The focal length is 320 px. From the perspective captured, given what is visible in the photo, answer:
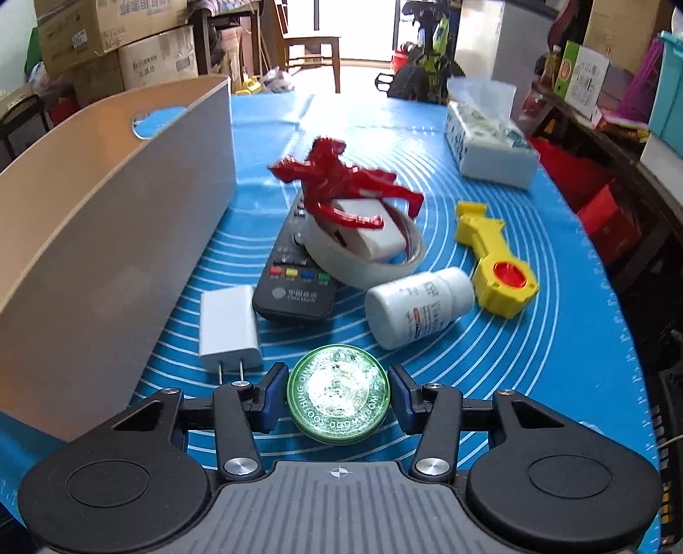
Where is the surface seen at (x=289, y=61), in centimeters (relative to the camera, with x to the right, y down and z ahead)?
(-32.5, -139.8, 174.3)

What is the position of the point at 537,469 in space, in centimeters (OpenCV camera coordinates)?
(3.9, 3.7, 4.8)

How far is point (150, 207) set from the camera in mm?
154

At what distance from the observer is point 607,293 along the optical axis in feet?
0.766

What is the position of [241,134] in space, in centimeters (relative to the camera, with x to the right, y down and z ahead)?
(-13.7, -19.9, 40.6)

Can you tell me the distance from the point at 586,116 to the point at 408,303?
95.5 centimetres

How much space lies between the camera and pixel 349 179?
0.212 meters

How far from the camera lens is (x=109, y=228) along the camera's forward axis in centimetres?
12.2

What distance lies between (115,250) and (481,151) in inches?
13.36

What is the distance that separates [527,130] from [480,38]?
59.7 cm

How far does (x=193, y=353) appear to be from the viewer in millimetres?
188

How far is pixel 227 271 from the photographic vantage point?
0.236 meters

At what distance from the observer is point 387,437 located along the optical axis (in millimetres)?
159

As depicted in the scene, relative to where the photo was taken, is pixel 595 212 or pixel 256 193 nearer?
pixel 256 193

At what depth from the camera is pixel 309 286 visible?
0.198 metres

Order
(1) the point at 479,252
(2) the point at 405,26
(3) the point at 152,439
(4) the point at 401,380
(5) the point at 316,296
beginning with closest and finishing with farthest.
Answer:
1. (3) the point at 152,439
2. (4) the point at 401,380
3. (5) the point at 316,296
4. (1) the point at 479,252
5. (2) the point at 405,26

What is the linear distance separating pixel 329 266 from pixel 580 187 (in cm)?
97.2

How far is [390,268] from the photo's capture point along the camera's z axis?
196 millimetres

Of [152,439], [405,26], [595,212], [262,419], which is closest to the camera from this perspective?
[152,439]

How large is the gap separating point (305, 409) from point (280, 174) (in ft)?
0.417

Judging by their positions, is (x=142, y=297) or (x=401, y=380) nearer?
(x=401, y=380)

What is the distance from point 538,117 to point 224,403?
1.311m

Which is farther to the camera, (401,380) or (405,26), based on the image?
(405,26)
